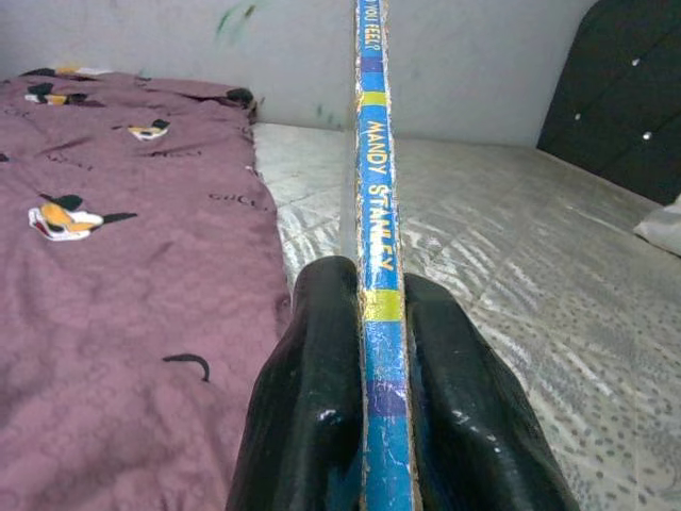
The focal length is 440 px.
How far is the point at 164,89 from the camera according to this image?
1.15 metres

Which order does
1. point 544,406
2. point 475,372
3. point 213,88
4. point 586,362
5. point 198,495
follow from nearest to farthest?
point 475,372 < point 198,495 < point 544,406 < point 586,362 < point 213,88

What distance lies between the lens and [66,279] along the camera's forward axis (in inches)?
17.43

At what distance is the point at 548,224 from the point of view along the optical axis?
90.7cm

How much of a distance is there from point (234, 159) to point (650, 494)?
79.3 cm

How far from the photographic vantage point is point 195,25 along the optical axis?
117.7cm

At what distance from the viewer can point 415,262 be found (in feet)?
2.13

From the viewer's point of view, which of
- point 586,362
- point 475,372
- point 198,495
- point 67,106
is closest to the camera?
point 475,372

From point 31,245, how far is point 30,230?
4.4 cm

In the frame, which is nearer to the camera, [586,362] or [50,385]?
[50,385]

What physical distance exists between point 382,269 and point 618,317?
0.64 m

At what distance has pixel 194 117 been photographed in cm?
106.0

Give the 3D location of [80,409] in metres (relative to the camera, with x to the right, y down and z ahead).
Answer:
(-0.162, 0.094, 0.262)

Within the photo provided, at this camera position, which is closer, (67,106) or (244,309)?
(244,309)

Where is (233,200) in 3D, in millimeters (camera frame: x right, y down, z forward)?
(-177, -87, 687)

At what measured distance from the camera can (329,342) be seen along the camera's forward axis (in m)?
0.07

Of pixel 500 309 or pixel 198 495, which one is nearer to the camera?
pixel 198 495

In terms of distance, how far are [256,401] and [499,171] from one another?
1.28 meters

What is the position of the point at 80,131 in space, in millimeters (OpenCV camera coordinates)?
(-528, -247, 856)

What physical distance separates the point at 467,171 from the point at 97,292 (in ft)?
3.23

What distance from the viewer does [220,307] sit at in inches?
17.06

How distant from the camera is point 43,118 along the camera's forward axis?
2.889 ft

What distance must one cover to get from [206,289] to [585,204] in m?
0.99
